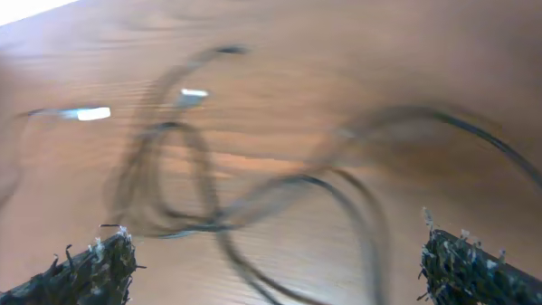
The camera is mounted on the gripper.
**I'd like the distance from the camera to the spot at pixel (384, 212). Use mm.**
Roughly 227 millimeters.

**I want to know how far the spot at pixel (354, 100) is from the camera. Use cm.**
Roughly 27 centimeters.

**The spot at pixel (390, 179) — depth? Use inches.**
Roughly 9 inches.

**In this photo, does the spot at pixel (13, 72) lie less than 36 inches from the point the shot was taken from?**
Yes.

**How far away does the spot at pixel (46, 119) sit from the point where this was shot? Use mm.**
Roughly 480 millimeters.

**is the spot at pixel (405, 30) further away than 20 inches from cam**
No.

